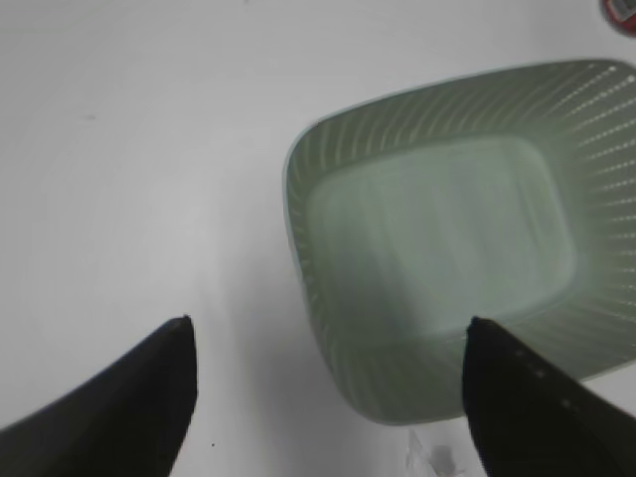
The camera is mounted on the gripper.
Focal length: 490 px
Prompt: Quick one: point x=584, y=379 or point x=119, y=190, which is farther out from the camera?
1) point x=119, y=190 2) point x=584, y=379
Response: 1)

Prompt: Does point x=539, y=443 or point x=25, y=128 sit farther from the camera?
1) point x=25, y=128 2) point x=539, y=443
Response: 1)

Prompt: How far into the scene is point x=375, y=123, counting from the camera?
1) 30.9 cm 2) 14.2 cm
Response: 1)

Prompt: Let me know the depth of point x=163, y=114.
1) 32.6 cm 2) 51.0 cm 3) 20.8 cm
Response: 1)

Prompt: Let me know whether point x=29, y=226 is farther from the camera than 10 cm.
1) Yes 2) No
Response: 1)

